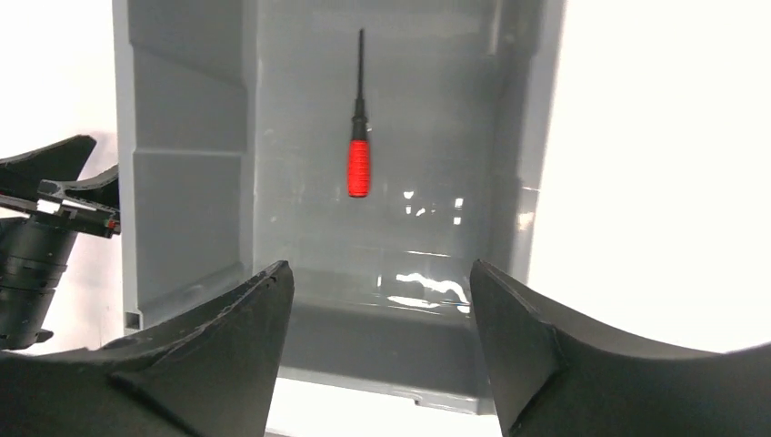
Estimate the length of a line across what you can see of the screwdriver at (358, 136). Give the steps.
Real size ≈ 15.7 cm
Endpoints: (358, 41), (358, 197)
Apparent size = 197 - 41 = 156 px
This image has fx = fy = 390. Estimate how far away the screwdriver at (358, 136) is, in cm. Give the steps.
Depth = focal length * real size / apparent size = 390 * 15.7 / 156 = 39.2 cm
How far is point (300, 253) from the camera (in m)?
0.439
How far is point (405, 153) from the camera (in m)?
0.404
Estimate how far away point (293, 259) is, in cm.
44.1
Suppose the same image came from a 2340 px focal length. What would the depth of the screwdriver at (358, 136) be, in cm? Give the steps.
Depth = focal length * real size / apparent size = 2340 * 15.7 / 156 = 235.5 cm
